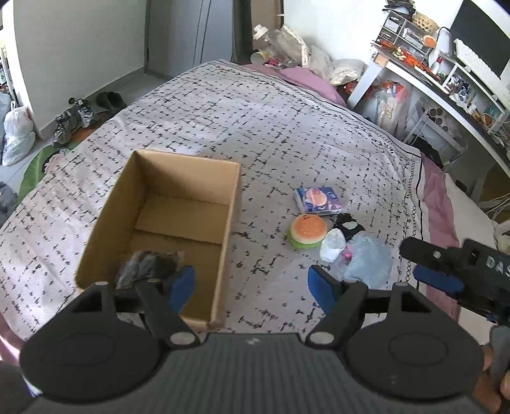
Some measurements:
[request] need width of the burger-shaped squishy seen at <307, 231>
[reply] 0.059m.
[request] What is the distance between the camera and the patterned bedspread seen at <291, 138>?
[reply] 0.513m.
